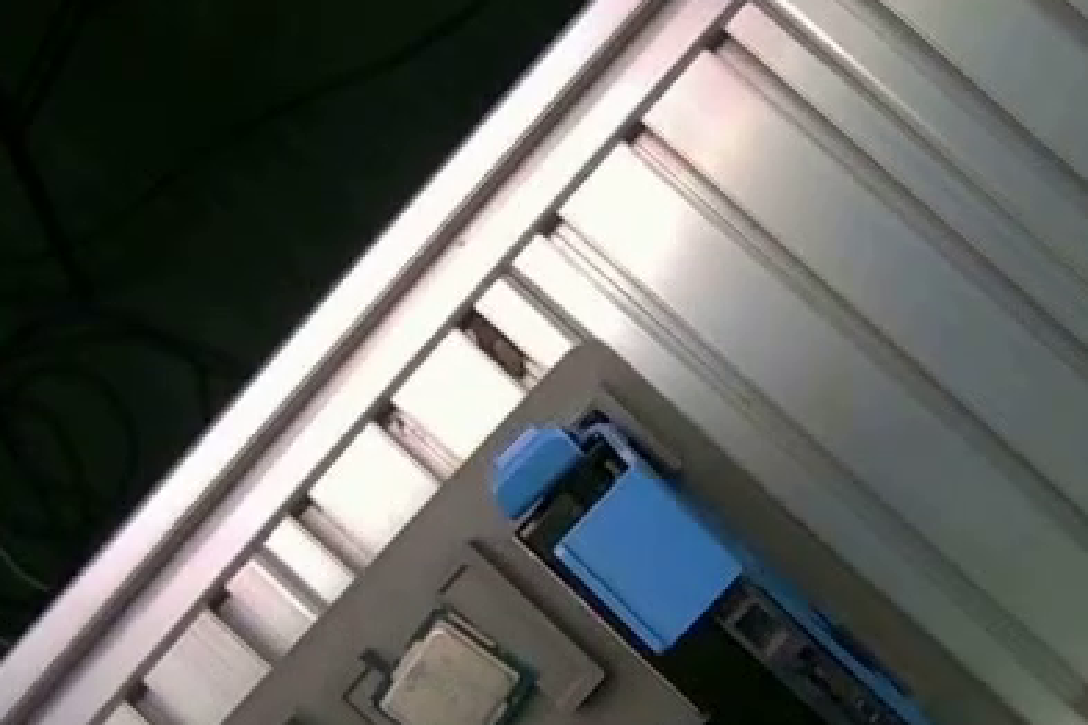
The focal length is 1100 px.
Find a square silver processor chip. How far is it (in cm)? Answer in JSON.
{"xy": [449, 693], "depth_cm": 32.5}
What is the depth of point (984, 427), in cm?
34.5
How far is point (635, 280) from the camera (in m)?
0.35
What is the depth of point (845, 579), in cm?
34.1
